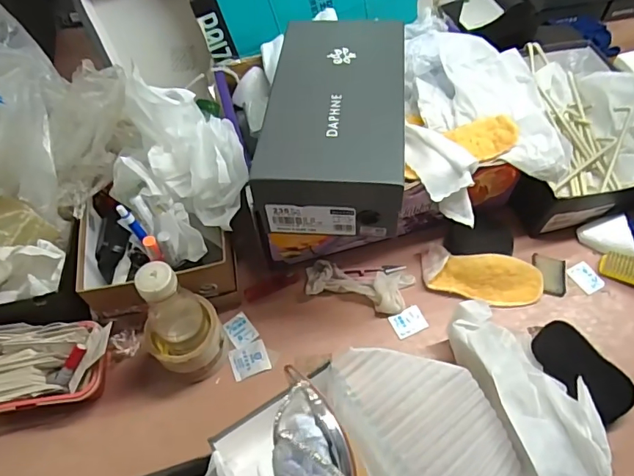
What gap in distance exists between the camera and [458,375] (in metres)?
0.534

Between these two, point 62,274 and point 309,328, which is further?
point 309,328

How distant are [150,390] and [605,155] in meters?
0.768

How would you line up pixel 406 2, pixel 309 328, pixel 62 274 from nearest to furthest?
pixel 62 274, pixel 309 328, pixel 406 2

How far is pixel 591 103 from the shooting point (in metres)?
0.807

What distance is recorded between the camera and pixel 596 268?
705 mm

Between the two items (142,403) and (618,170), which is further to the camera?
(618,170)

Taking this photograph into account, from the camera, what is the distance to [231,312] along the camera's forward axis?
0.677 m

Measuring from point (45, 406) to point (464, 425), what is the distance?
49.9 centimetres

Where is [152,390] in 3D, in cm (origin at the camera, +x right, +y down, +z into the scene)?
(-21.3, 19.7, 62.1)

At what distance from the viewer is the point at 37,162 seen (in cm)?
58.9

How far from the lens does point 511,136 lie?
63.4 centimetres

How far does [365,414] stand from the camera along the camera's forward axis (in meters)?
0.519

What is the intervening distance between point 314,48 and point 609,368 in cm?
54.8

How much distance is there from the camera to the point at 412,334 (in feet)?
2.165

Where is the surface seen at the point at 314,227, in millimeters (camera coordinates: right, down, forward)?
(-3, -12, 556)

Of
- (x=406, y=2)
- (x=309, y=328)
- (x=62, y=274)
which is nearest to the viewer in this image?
(x=62, y=274)

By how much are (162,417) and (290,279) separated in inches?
9.80

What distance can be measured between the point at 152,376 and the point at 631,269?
0.676 m

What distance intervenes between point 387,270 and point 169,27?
1.683 ft

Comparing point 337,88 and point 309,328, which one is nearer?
point 337,88

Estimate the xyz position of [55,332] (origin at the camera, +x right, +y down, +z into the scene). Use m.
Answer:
(-0.327, 0.118, 0.601)

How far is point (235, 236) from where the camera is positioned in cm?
73.6
